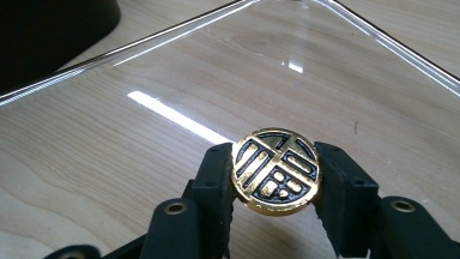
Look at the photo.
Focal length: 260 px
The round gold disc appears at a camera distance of 8.1 cm.
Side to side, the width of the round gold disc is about 2.8 cm.
